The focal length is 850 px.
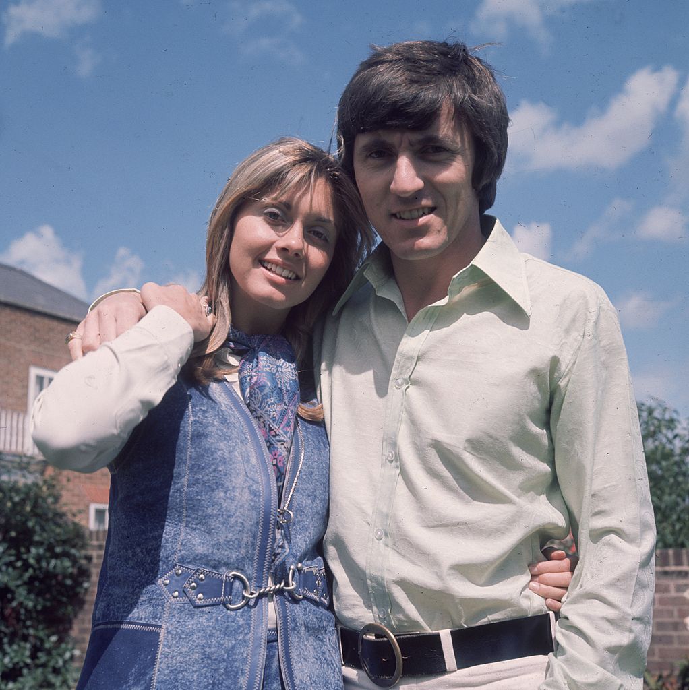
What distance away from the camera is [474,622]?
7.19ft

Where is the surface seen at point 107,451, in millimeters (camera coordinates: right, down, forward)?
(-560, 251, 1999)

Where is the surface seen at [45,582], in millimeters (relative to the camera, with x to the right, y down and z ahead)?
(-3420, 2718, 9672)

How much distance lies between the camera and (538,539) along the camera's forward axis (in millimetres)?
2320

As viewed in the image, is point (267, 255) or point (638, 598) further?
point (267, 255)

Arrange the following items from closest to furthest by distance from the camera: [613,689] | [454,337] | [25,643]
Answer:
[613,689], [454,337], [25,643]

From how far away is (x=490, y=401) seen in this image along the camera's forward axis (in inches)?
90.0

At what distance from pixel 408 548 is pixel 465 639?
268 mm

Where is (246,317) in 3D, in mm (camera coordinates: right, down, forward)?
(-313, -87, 2699)

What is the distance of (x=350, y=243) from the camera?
9.46 feet

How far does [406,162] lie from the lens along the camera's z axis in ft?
8.30

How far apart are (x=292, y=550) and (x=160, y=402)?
527 mm

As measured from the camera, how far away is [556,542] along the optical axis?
7.93 feet

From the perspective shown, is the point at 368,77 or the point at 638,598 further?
the point at 368,77

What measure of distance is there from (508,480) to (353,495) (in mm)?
431

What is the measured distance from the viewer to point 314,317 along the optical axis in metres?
2.88

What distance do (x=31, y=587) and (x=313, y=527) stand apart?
27.8 feet

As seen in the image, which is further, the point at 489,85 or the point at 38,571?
the point at 38,571

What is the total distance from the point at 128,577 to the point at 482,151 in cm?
162

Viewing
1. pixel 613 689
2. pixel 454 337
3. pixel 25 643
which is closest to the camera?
pixel 613 689

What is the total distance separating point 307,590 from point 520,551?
1.90 feet

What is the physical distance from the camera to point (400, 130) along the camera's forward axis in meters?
2.53

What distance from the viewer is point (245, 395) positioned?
2.42 metres
